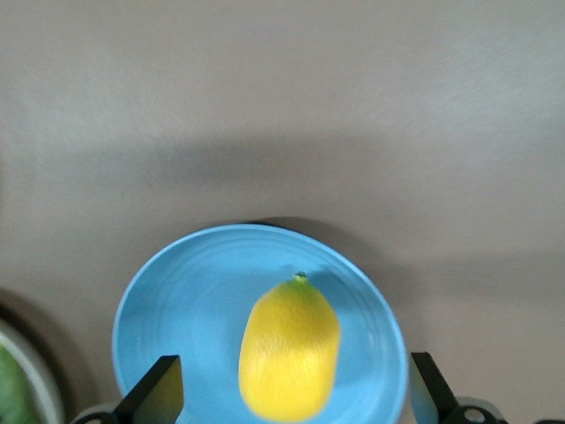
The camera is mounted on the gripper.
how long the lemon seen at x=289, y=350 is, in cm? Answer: 8.7
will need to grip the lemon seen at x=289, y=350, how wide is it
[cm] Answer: 5.5
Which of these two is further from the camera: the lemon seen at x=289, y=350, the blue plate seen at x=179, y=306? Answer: blue plate
